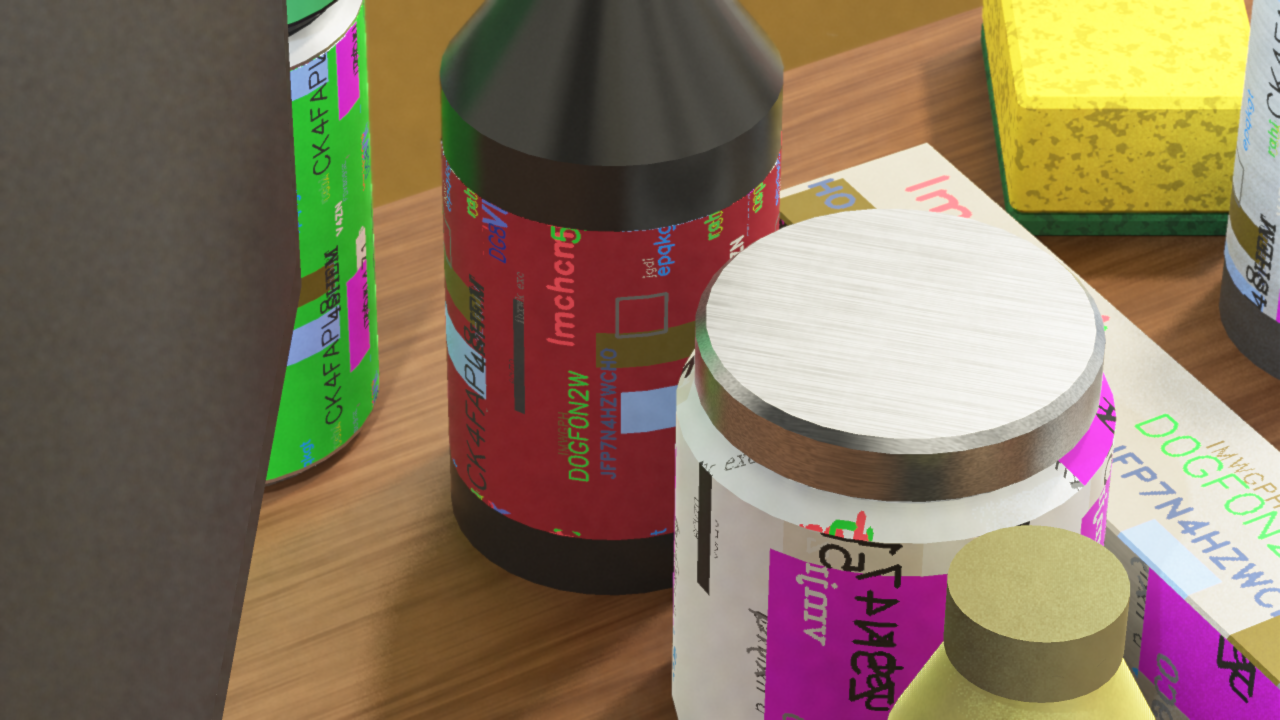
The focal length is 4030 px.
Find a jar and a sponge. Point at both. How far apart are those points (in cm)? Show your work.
Jar: at (869, 451), depth ≈ 72.6 cm
Sponge: at (1116, 113), depth ≈ 92.5 cm
Gap in the image plane ≈ 10.0 cm
Depth gap = 92.5 − 72.6 = 19.9 cm
Total distance = √(gap in the image plane² + depth gap²) = √(10.0² + 19.9²) = 22.3 cm
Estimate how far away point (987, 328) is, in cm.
75.2
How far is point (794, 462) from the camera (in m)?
0.734
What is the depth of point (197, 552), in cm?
59.5
